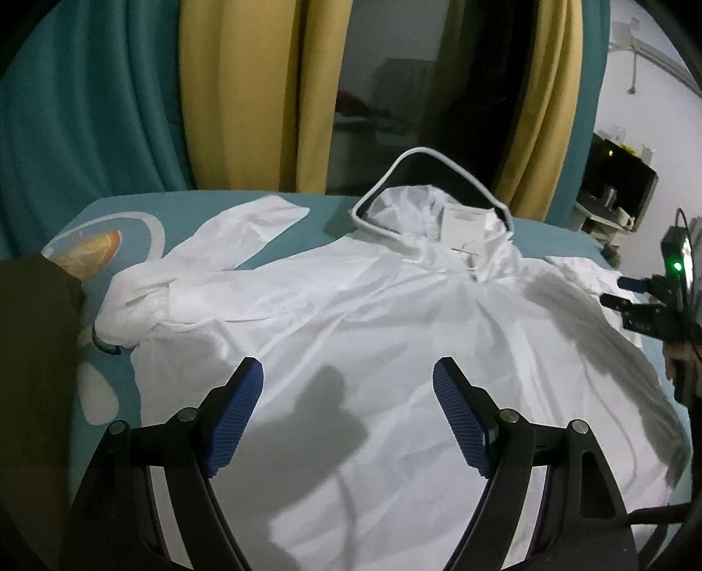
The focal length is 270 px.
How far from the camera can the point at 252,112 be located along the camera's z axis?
0.354m

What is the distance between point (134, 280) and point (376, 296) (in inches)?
8.09

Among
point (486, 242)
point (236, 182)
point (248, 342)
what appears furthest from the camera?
point (236, 182)

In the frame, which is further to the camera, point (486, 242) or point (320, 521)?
point (486, 242)

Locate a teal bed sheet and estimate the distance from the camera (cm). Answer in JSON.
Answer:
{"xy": [325, 211], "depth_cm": 35.2}

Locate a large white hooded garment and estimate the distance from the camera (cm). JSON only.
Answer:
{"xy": [373, 334], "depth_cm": 20.7}

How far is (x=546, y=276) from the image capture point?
27.9cm

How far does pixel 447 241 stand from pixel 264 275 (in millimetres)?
208

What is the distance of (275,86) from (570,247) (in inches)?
22.15

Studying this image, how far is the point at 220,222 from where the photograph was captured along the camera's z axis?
285 millimetres

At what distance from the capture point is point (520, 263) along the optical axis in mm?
292

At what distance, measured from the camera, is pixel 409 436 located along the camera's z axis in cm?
14.8

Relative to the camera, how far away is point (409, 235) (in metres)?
0.278

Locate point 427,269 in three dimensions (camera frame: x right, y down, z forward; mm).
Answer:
(80, -21, 266)

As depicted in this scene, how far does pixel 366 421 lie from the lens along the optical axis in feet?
0.509

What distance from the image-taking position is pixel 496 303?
0.234 metres

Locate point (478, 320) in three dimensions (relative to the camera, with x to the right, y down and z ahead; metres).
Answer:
(0.115, 0.026, 0.220)

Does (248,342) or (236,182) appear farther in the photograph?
(236,182)

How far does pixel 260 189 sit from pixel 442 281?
35.7cm

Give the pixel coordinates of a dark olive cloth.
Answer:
[35,374]
